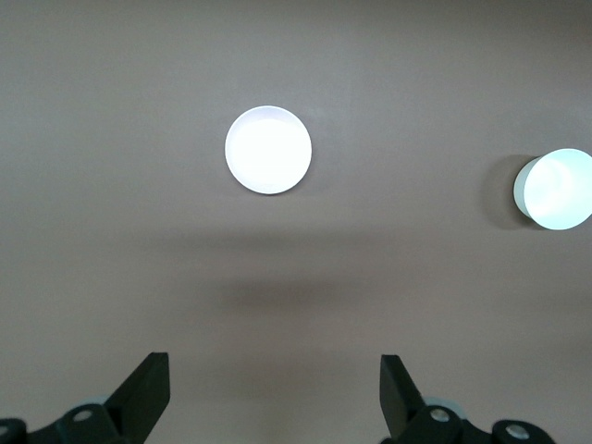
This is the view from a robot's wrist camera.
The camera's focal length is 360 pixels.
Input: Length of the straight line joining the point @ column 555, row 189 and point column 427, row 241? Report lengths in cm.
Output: 20.9 cm
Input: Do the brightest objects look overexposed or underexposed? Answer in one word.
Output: Overexposed
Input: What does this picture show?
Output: A robot gripper's two fingers reach in over a plain surface with a couple of pale, round objects on it.
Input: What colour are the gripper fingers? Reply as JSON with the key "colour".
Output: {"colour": "black"}
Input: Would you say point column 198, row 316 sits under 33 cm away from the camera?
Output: No
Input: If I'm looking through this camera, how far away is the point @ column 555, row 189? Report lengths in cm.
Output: 54.7 cm
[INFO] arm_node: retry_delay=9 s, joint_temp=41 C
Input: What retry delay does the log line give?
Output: The retry delay is 9 s.
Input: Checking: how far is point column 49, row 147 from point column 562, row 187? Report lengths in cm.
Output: 77.4 cm
